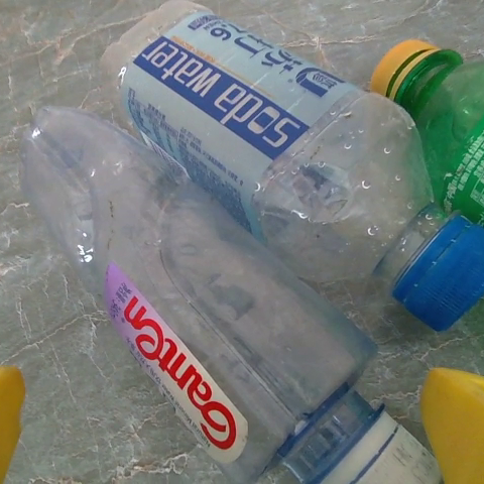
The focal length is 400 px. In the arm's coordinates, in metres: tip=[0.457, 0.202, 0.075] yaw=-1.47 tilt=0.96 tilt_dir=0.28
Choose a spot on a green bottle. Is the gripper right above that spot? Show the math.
Green bottle: at (475, 111)
Going straight down, the gripper lands at: (225, 387)
Gap right in the image ≈ 0.077 m
Gap up in the image ≈ 0.077 m
Image right, in the arm's axes = (cos(yaw), sin(yaw)) = (cos(-1.47), sin(-1.47)) = (0.101, -0.995)
Image up, in the arm's axes = (-sin(yaw), cos(yaw)) = (0.995, 0.101)
Move = gap right · image right + gap up · image up = 0.077 · (0.101, -0.995) + 0.077 · (0.995, 0.101) = (0.084, -0.069) m
Target = tip + move = (0.457, 0.202) + (0.084, -0.069) = (0.541, 0.133) m
Length of the move = √(0.084² + (-0.069)²) = 0.109 m
Lined up (within 0.02 m)? 0.109 ≥ 0.02, so no
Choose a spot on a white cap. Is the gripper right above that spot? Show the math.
White cap: at (387, 456)
Going straight down, the gripper lands at: (225, 387)
Gap right in the image ≈ 0.036 m
Gap up in the image ≈ -0.016 m
Image right, in the arm's axes = (cos(yaw), sin(yaw)) = (cos(-1.47), sin(-1.47)) = (0.101, -0.995)
Image up, in the arm's axes = (-sin(yaw), cos(yaw)) = (0.995, 0.101)
Move = gap right · image right + gap up · image up = 0.036 · (0.101, -0.995) + (-0.016) · (0.995, 0.101) = (-0.012, -0.037) m
Target = tip + move = (0.457, 0.202) + (-0.012, -0.037) = (0.445, 0.165) m
Length of the move = √((-0.012)² + (-0.037)²) = 0.039 m
Lined up (within 0.02 m)? 0.039 ≥ 0.02, so no
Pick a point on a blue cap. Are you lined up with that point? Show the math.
Blue cap: at (466, 257)
Going straight down, the gripper lands at: (225, 387)
Gap right in the image ≈ 0.063 m
Gap up in the image ≈ 0.031 m
Image right, in the arm's axes = (cos(yaw), sin(yaw)) = (cos(-1.47), sin(-1.47)) = (0.101, -0.995)
Image up, in the arm's axes = (-sin(yaw), cos(yaw)) = (0.995, 0.101)
Move = gap right · image right + gap up · image up = 0.063 · (0.101, -0.995) + 0.031 · (0.995, 0.101) = (0.037, -0.060) m
Target = tip + move = (0.457, 0.202) + (0.037, -0.060) = (0.494, 0.142) m
Length of the move = √(0.037² + (-0.060)²) = 0.070 m
Lined up (within 0.02 m)? 0.070 ≥ 0.02, so no
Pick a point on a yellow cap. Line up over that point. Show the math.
Yellow cap: at (403, 57)
Going straight down, the gripper lands at: (225, 387)
Gap right in the image ≈ 0.069 m
Gap up in the image ≈ 0.126 m
Image right, in the arm's axes = (cos(yaw), sin(yaw)) = (cos(-1.47), sin(-1.47)) = (0.101, -0.995)
Image up, in the arm's axes = (-sin(yaw), cos(yaw)) = (0.995, 0.101)
Move = gap right · image right + gap up · image up = 0.069 · (0.101, -0.995) + 0.126 · (0.995, 0.101) = (0.132, -0.056) m
Target = tip + move = (0.457, 0.202) + (0.132, -0.056) = (0.589, 0.146) m
Length of the move = √(0.132² + (-0.056)²) = 0.143 m
Lined up to begin with (within 0.02 m)? 0.143 ≥ 0.02, so no
